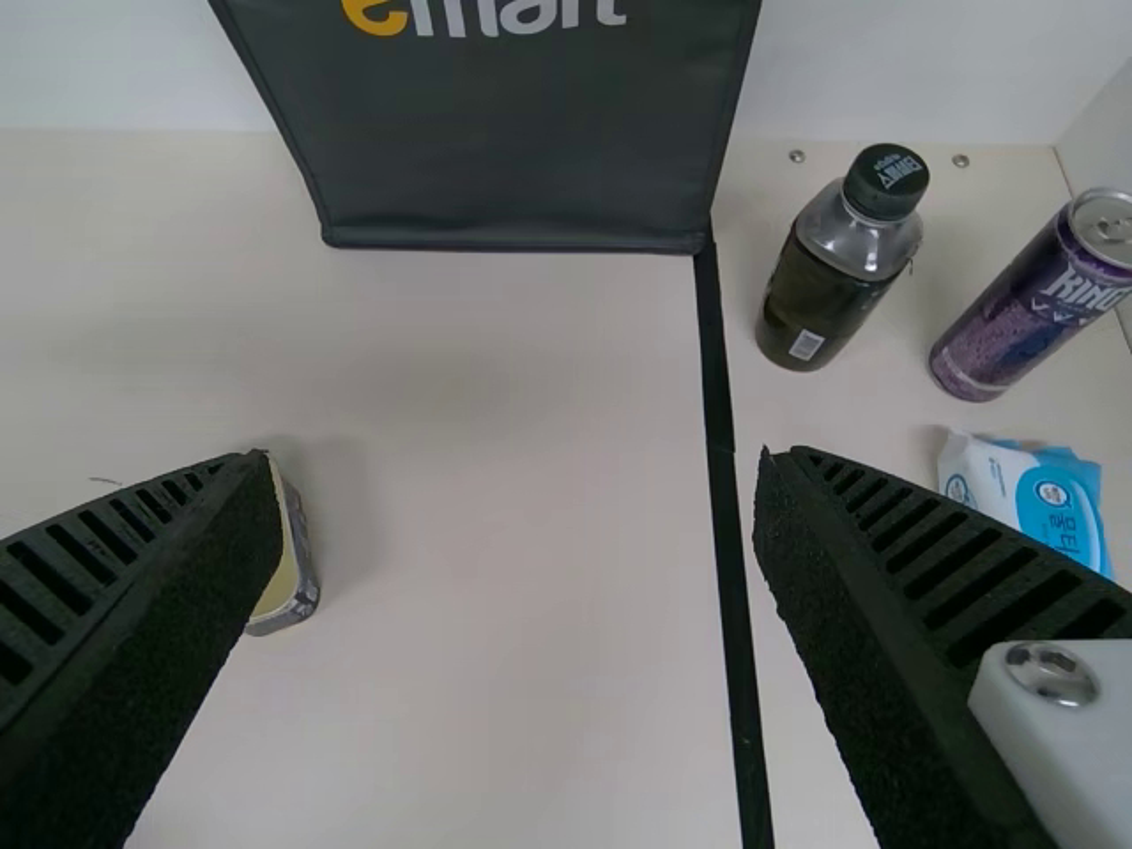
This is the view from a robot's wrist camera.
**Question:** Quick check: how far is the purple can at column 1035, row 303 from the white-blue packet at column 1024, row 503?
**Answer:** 12.1cm

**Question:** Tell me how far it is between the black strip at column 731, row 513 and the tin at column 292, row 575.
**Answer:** 27.6cm

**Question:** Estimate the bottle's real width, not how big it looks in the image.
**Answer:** 6.8cm

